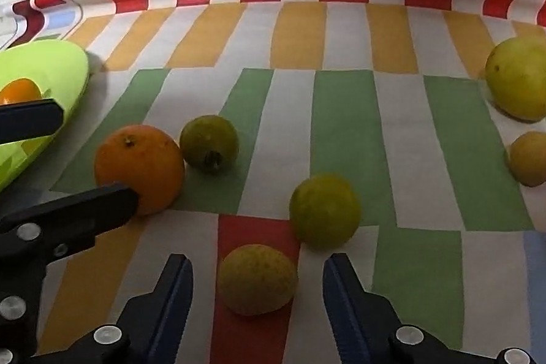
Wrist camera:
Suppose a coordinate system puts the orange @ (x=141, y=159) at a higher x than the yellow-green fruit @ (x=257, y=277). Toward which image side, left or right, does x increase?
left
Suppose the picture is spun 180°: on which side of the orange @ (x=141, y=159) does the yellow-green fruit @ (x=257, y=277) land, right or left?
left
